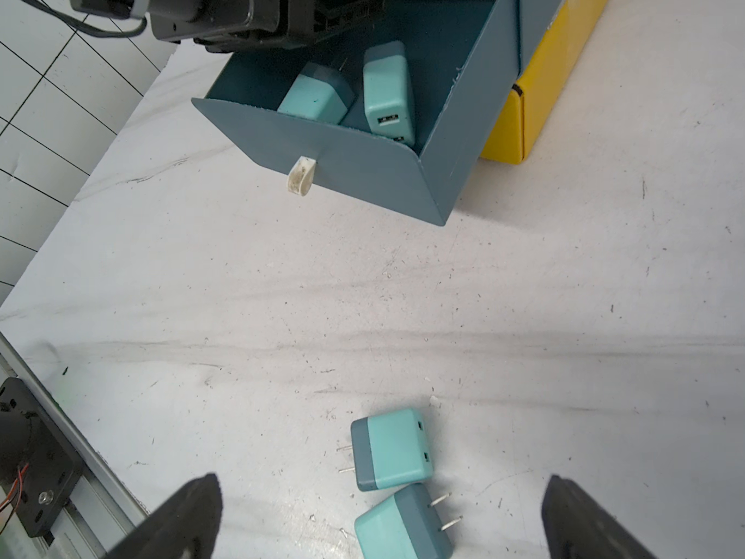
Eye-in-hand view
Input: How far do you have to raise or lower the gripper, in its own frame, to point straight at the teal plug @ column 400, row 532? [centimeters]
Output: down by 12.3
